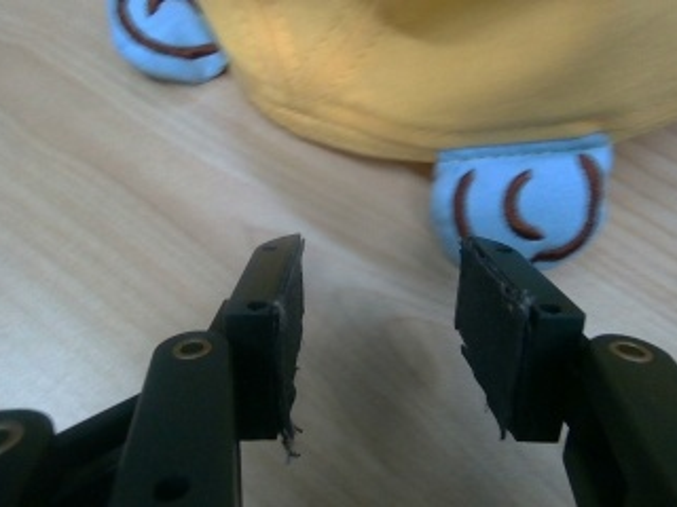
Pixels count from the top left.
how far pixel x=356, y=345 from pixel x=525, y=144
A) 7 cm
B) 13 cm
A
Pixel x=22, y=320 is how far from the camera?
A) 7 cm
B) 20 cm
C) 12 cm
C
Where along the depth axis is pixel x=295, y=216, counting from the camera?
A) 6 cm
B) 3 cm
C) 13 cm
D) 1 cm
C
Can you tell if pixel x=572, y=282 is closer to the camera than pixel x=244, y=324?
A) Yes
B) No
B
